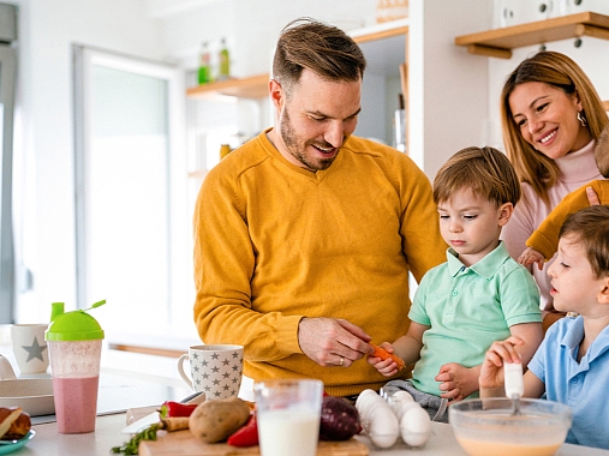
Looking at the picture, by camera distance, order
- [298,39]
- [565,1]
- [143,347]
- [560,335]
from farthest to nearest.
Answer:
[143,347] → [565,1] → [298,39] → [560,335]

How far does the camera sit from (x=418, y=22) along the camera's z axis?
3219 mm

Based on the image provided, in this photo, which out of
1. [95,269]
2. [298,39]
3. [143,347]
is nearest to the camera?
[298,39]

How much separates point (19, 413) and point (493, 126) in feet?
8.30

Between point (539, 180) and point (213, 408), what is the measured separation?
1302 mm

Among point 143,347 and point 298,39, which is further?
point 143,347

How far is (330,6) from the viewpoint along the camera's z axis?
4.48m

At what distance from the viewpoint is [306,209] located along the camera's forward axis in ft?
6.13

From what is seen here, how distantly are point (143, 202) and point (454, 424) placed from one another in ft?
15.3

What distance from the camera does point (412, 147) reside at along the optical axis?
3265 mm

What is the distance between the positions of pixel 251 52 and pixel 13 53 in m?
1.41

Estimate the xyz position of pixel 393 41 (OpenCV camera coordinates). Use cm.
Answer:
(36, -76, 343)

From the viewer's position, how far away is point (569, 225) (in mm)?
1480

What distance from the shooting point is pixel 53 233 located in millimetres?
4976

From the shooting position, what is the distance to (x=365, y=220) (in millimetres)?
1903

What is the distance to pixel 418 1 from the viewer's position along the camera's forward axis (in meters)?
3.21

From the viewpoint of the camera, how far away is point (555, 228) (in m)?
1.95

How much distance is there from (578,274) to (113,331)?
3.47 meters

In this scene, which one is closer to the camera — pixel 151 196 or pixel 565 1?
pixel 565 1

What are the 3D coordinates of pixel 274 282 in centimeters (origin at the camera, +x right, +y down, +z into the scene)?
(-7, 12, 185)

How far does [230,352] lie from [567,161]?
1.10 metres

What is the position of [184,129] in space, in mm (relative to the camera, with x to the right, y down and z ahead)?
(-795, -657, 5657)
